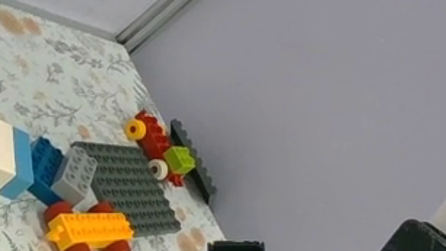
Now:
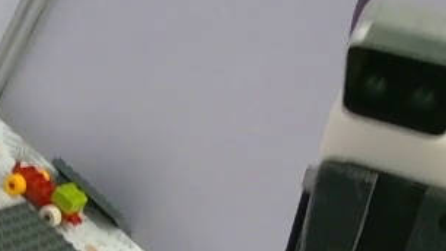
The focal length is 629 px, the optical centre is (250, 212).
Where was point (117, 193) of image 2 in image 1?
[220, 172]
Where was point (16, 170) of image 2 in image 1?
[140, 116]
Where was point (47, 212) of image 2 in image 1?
[156, 164]
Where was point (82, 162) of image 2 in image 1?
[198, 132]
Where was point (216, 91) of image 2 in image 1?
[343, 112]
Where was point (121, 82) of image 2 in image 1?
[257, 73]
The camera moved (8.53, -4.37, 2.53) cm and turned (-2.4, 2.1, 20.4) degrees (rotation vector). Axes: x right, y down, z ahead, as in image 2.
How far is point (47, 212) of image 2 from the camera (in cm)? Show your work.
Match in image 1: (156, 164)
Lens distortion: small
With the camera's turn undone = (156, 164) rotated by (2.4, -2.1, -20.4) degrees = (117, 178)
Shift in x = 117 - 47 = 70 px
Pixels from centre = 117 - 250 = -133 px
Depth = (focal length * move right - pixels from centre * move ahead) / shift = (629 * 8.53 - (-133) * 2.53) / 70 = (5365.37 - (-336.49)) / 70 = 5701.86 / 70 = 81.5 cm
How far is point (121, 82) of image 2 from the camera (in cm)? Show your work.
Match in image 1: (257, 73)
Lens distortion: small
With the camera's turn undone = (257, 73) rotated by (2.4, -2.1, -20.4) degrees = (180, 56)
Shift in x = 180 - 121 = 59 px
Pixels from centre = 180 - 250 = -70 px
Depth = (focal length * move right - pixels from centre * move ahead) / shift = (629 * 8.53 - (-70) * 2.53) / 59 = (5365.37 - (-177.1)) / 59 = 5542.47 / 59 = 93.9 cm
